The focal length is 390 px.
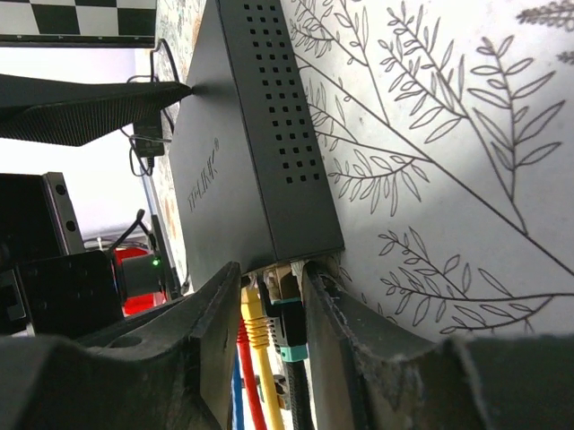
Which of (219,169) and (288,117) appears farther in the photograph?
(219,169)

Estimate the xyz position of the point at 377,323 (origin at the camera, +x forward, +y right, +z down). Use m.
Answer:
(0.083, 0.019, 0.023)

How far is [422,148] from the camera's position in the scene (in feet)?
0.300

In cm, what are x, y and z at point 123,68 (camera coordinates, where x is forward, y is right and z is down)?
(65.6, -28.1, -25.2)

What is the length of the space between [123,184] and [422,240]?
2.769 ft

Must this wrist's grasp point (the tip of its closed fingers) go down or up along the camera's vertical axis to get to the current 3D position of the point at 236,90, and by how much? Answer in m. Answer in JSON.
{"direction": "up", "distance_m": 0.062}

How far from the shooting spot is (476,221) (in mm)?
81

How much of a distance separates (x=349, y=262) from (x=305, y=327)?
39 millimetres

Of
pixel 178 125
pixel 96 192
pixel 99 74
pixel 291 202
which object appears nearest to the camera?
pixel 291 202

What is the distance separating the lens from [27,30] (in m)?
0.357

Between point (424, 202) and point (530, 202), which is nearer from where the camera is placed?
point (530, 202)

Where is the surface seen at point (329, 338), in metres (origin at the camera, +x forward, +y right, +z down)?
(0.079, 0.009, 0.025)

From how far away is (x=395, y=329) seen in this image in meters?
0.080

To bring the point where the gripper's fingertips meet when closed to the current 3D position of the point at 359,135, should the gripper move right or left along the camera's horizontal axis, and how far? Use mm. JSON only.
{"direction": "right", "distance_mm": 26}

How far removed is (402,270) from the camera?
104 mm

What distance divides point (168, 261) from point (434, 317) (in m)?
0.549

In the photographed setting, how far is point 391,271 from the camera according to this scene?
0.357ft

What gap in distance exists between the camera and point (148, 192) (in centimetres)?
73.2

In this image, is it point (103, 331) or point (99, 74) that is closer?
point (103, 331)

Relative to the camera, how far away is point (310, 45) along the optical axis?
0.423 feet

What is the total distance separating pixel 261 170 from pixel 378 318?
6.2 centimetres

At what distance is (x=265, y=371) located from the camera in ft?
0.585

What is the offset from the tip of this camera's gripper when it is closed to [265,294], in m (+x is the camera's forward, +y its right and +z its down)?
(0.005, -0.003, 0.012)

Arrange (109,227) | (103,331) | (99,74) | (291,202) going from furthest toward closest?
1. (109,227)
2. (99,74)
3. (103,331)
4. (291,202)

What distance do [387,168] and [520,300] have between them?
0.146 ft

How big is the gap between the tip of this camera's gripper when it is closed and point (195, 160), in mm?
80

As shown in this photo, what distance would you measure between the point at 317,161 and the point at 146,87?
9.0 centimetres
